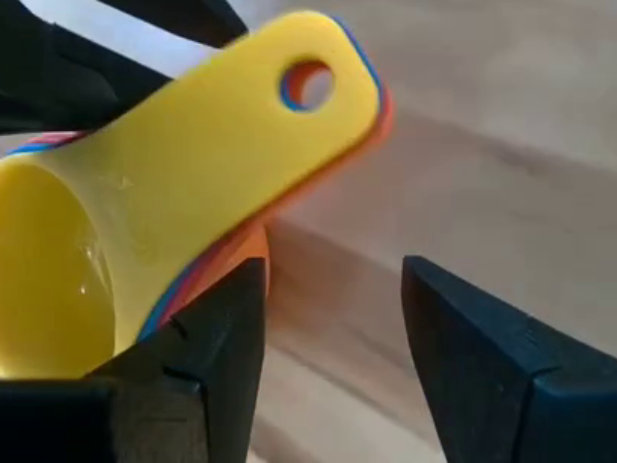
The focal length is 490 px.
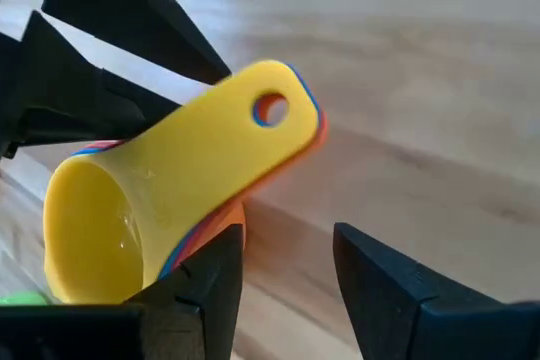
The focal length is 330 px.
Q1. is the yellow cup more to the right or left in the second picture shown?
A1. Left.

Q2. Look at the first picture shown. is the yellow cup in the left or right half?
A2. Left.

